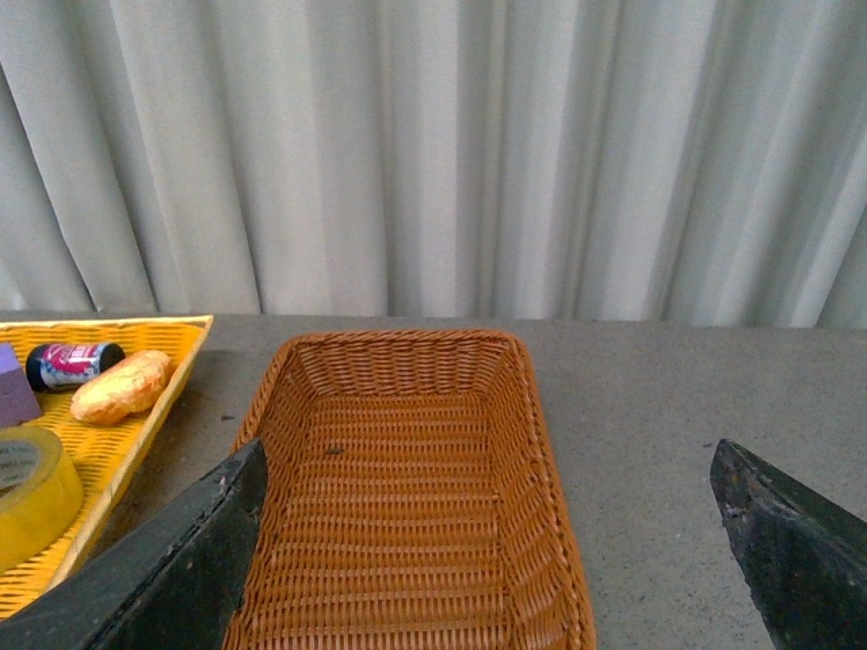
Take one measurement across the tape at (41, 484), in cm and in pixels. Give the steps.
Physical size ≈ 9.7 cm
Opposite edges: (41, 428), (41, 550)
Size in the image = 550 - 428 = 122 px
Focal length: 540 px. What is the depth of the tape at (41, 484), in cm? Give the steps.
Depth = focal length · physical size / size in the image = 540 · 9.7 / 122 = 42.9 cm
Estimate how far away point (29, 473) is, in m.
0.41
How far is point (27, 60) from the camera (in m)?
0.55
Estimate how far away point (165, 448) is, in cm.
50.2
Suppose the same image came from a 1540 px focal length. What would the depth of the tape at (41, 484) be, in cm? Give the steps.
Depth = focal length · physical size / size in the image = 1540 · 9.7 / 122 = 122.4 cm
